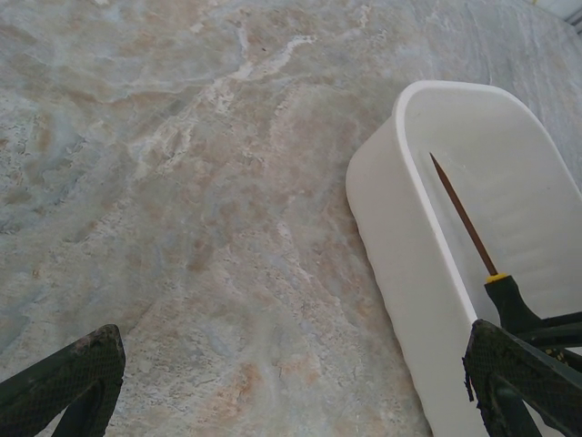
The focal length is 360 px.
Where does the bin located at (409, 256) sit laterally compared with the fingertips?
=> 0.059 meters to the right
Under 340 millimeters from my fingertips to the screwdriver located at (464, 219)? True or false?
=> True
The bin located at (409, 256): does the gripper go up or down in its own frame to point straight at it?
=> Down
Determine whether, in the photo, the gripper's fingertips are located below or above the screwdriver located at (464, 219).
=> Below
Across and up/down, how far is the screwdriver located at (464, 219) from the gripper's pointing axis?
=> 0.127 meters to the right, 0.047 meters down
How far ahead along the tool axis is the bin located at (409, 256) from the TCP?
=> 0.082 meters
